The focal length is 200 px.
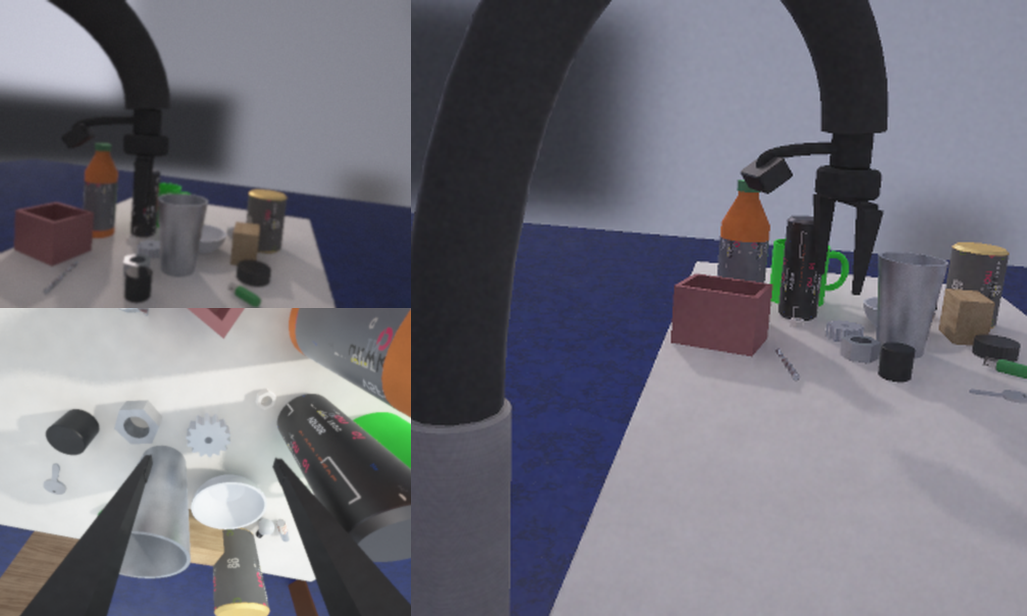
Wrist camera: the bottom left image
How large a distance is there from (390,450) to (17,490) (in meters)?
0.437

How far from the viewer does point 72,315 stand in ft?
0.482

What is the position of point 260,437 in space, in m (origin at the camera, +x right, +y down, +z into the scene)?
(0.062, -0.028, 0.224)

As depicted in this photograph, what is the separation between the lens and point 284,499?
0.295 meters

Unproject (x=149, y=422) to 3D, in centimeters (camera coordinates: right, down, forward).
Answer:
(-5.3, -3.8, 18.7)

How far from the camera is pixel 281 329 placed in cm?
15.4

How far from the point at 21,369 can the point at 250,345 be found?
20.5 centimetres

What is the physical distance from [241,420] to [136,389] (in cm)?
11.0

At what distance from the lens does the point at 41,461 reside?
246mm

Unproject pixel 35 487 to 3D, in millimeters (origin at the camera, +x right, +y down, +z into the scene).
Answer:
(-236, 35, 278)

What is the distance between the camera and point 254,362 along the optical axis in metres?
0.170

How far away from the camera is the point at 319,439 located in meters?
0.142

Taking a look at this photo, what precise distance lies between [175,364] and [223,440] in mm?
86

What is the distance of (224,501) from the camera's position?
291mm

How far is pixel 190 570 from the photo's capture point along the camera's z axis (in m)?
2.108

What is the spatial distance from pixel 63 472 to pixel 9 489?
95 millimetres

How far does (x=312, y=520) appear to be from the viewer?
0.107m
